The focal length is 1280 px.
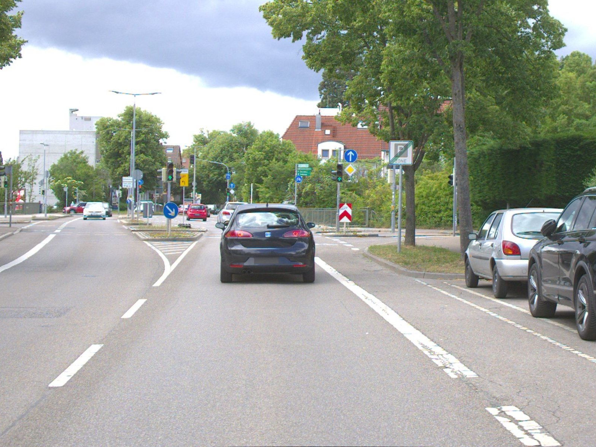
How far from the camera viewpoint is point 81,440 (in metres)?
8.15

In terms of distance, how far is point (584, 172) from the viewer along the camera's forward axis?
31.7 metres

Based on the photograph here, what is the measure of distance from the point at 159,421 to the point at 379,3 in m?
18.5

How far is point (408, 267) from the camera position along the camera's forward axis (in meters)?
27.0

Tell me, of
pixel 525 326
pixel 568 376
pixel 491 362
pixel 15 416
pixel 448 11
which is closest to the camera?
pixel 15 416

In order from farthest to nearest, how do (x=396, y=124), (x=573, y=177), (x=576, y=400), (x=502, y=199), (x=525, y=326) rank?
(x=502, y=199), (x=396, y=124), (x=573, y=177), (x=525, y=326), (x=576, y=400)

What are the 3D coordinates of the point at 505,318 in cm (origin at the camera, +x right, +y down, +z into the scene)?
(271, 123, 1665)

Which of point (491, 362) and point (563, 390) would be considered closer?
point (563, 390)

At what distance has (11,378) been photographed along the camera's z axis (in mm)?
11202

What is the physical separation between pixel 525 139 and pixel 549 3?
27.9 feet

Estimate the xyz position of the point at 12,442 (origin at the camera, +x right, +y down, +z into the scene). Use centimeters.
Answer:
(-182, 139, 816)

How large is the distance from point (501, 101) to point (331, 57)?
453cm

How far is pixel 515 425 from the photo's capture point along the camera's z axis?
8.83 metres

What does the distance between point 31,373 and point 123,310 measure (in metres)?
6.31

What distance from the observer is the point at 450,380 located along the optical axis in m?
11.0

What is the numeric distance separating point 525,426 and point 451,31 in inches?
683

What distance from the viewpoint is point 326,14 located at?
31694mm

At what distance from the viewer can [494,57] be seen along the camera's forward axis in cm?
2579

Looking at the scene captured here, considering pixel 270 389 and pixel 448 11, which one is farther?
pixel 448 11

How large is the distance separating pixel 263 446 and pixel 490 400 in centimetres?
254

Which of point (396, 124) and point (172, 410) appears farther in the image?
point (396, 124)

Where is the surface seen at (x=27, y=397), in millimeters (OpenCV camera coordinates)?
(-2106, 1346, 9985)

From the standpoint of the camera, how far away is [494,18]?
81.8 ft
